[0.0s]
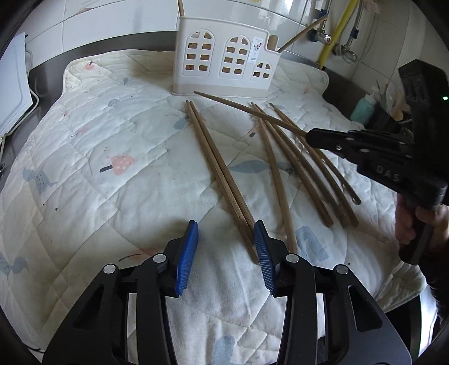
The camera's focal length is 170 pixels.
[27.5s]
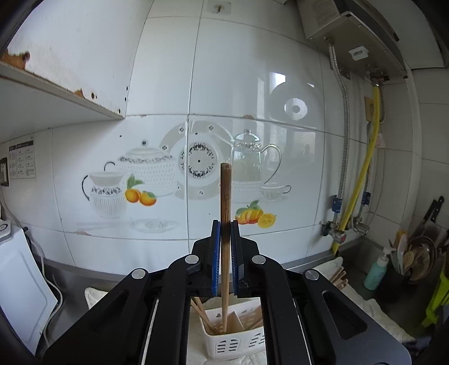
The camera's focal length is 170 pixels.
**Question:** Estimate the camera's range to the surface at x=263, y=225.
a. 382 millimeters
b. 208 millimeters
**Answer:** a

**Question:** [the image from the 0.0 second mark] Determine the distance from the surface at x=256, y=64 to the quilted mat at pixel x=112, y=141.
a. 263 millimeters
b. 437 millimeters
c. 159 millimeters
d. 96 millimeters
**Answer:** a

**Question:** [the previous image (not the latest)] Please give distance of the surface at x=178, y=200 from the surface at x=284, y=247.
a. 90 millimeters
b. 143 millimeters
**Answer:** a

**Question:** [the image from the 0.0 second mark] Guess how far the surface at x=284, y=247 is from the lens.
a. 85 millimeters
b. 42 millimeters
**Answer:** a

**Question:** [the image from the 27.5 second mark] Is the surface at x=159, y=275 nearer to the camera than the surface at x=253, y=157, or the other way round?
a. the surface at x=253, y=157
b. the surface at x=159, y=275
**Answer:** b

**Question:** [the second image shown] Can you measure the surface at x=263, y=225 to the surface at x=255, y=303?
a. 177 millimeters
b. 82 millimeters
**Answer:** a

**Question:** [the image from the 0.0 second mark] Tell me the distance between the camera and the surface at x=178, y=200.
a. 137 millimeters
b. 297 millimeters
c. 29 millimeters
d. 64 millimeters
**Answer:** a

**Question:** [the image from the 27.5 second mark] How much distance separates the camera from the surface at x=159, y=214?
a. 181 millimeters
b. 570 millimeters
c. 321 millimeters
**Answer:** c

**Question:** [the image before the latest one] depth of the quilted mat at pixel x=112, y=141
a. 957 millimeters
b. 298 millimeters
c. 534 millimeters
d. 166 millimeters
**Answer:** d

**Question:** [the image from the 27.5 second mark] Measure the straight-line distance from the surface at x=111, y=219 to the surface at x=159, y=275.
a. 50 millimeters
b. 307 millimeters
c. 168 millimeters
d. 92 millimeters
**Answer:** b

